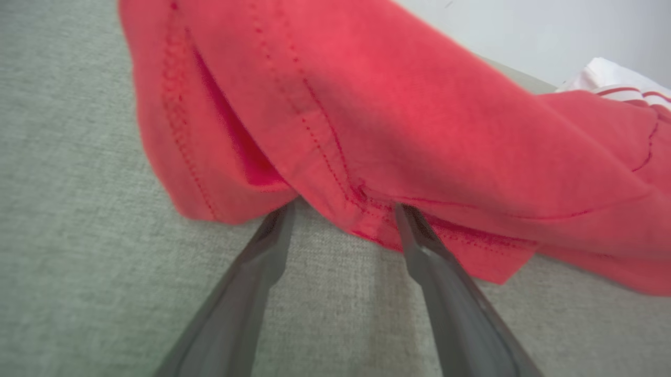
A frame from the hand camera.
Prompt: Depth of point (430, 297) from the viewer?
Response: 7.5 cm

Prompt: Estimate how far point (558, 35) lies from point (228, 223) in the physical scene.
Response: 64.8 cm

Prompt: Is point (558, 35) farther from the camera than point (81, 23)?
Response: Yes

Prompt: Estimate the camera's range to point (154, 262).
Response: 8.1 cm

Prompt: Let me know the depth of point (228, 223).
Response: 9.0 cm

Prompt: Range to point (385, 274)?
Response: 10.1 cm

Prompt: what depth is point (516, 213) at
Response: 7.8 cm

